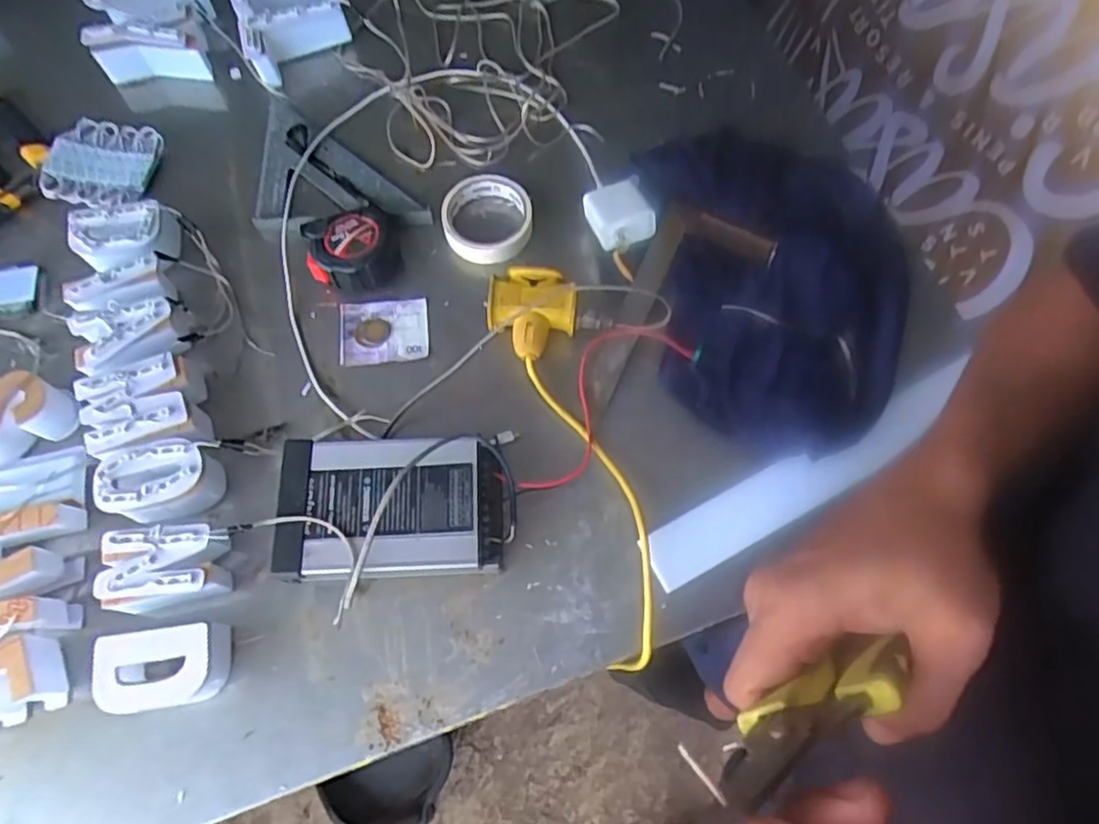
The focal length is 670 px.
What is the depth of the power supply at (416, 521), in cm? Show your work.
Opposite edges: (276, 509), (509, 506)
Real span ≈ 19.3 cm
Span in pixels = sqrt((509 - 276)^2 + (509 - 506)^2) = 233 px
Distance = focal length * real span / span in pixels = 670 * 19.3 / 233 = 55.5 cm
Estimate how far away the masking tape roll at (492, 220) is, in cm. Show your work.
Opposite edges: (441, 219), (532, 219)
Real span ≈ 9.4 cm
Span in pixels = 532 - 441 = 91 px
Distance = focal length * real span / span in pixels = 670 * 9.4 / 91 = 69.2 cm
